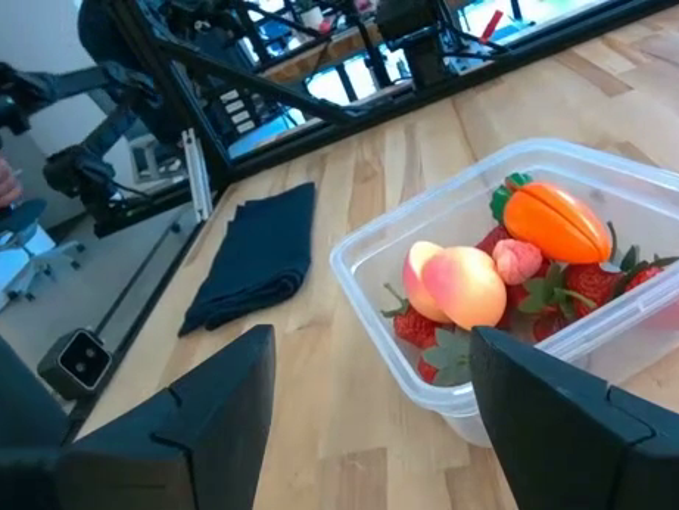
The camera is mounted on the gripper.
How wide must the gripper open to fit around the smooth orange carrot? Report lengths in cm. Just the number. 3.0
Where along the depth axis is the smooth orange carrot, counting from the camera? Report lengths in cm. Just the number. 23.8
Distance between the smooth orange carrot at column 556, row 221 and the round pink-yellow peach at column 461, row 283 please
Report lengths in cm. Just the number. 5.6
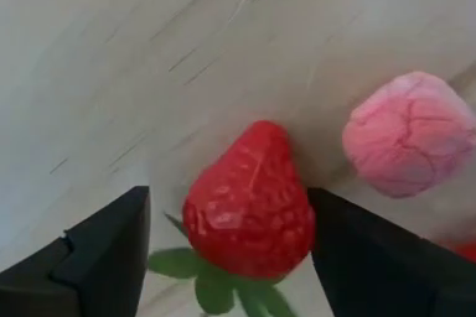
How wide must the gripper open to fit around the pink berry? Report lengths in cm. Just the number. 2.8
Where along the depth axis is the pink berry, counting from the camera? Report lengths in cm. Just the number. 8.8
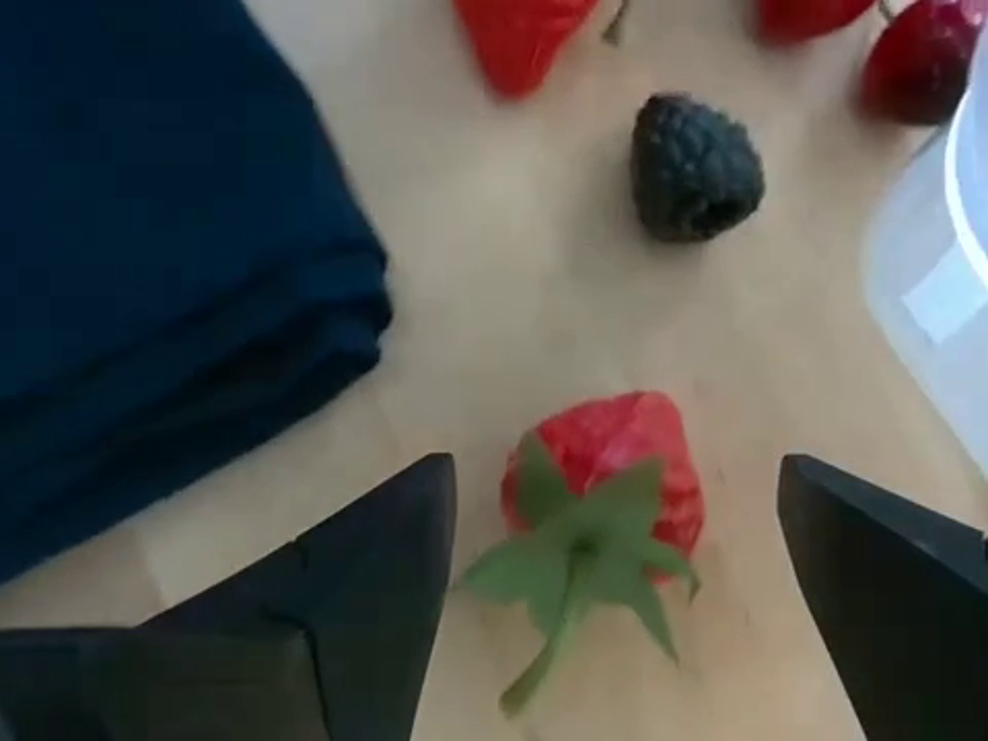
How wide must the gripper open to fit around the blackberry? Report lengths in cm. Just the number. 2.3
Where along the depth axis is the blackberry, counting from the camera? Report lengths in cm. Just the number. 11.3
